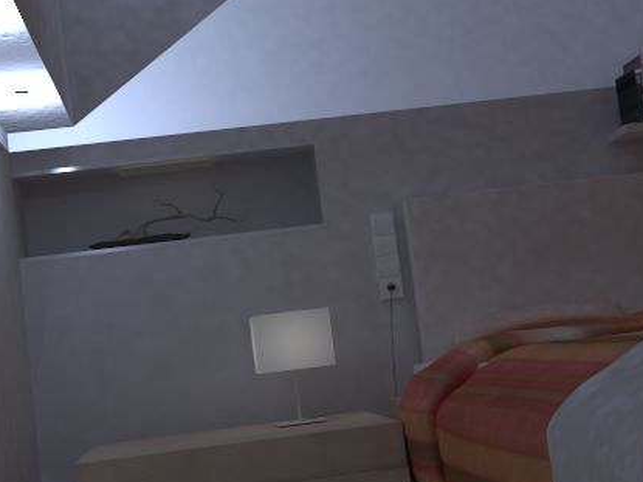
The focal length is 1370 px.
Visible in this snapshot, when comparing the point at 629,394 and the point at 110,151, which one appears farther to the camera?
the point at 110,151

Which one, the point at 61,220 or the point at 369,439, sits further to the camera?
the point at 61,220

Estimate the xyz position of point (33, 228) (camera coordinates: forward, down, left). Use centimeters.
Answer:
(481, -4, 101)

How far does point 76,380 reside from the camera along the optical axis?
14.7 feet

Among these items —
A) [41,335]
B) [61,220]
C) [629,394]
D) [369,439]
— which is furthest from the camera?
[61,220]

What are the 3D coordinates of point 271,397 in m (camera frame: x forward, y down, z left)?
(4.54, 0.51, 0.16)

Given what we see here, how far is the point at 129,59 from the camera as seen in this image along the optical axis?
460 centimetres

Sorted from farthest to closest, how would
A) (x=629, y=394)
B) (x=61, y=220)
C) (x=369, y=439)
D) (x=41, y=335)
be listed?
1. (x=61, y=220)
2. (x=41, y=335)
3. (x=369, y=439)
4. (x=629, y=394)

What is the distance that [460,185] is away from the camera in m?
4.67

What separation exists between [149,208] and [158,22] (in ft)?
2.20

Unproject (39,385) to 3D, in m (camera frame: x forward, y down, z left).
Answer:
(4.47, 0.47, 0.92)

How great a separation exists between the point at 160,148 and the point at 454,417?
5.90 feet

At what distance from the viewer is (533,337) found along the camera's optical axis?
354 cm

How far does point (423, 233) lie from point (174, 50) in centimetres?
104

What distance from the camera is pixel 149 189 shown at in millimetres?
4864

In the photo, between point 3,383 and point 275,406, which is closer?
point 3,383

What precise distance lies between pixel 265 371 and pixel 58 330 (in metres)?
0.86

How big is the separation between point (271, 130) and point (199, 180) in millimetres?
407

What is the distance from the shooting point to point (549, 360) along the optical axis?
2.79 metres

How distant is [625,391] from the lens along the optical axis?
203 cm

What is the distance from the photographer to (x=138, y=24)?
15.1 ft

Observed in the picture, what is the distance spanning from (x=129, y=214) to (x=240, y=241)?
502 millimetres

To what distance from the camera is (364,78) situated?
15.3ft
